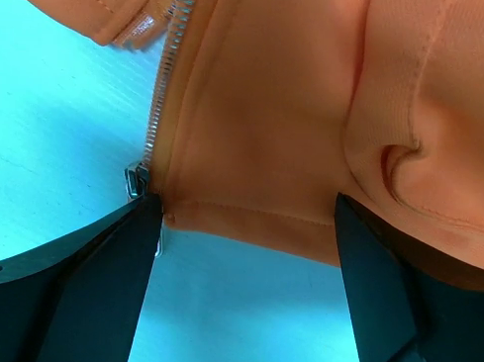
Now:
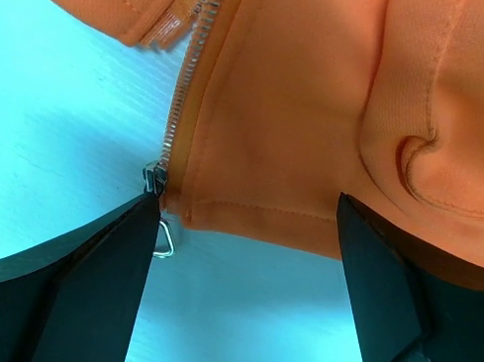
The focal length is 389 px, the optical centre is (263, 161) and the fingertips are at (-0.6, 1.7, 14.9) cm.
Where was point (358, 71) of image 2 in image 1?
[341, 79]
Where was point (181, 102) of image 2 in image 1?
[161, 102]
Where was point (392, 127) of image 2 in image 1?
[375, 136]
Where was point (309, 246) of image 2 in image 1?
[296, 249]
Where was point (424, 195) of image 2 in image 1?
[408, 201]
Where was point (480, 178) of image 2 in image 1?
[467, 187]
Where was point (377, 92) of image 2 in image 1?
[359, 101]
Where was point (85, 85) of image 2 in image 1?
[58, 82]
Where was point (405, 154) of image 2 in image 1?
[390, 160]
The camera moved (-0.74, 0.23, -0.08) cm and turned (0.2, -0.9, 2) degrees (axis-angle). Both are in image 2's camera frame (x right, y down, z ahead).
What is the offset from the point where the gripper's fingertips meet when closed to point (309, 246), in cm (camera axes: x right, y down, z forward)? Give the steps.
In image 1: (296, 249)
Lens distortion: small
Corrected for the turn = (296, 249) rotated by (-0.2, 0.9, -2) degrees = (305, 249)
Parallax in x = 305 - 309 = -4 px, too small to triangulate
Estimated depth ≈ 15.7 cm
Right of the camera = (x - centre x) * depth / focal length = (309 - 263) * 15.7 / 389 = 1.9 cm
Down from the camera = (y - centre y) * depth / focal length = (246 - 161) * 15.7 / 389 = 3.4 cm
Offset = (right, down, depth) - fingertips = (1.9, 3.4, 15.7) - (-0.6, 1.7, 14.9) = (2.5, 1.7, 0.8) cm
Between the fingers? maybe
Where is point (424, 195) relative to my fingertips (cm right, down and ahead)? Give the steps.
In image 1: (408, 201)
Lens distortion: small
Corrected for the turn = (408, 201) rotated by (-0.2, 0.9, -2) degrees = (416, 197)
Parallax in x = 416 - 424 = -8 px, too small to triangulate
Estimated depth ≈ 13.5 cm
Right of the camera = (x - centre x) * depth / focal length = (424 - 263) * 13.5 / 389 = 5.6 cm
Down from the camera = (y - centre y) * depth / focal length = (195 - 161) * 13.5 / 389 = 1.2 cm
Offset = (right, down, depth) - fingertips = (5.6, 1.2, 13.5) - (-0.6, 1.7, 14.9) = (6.2, -0.5, -1.4) cm
Between the fingers? no
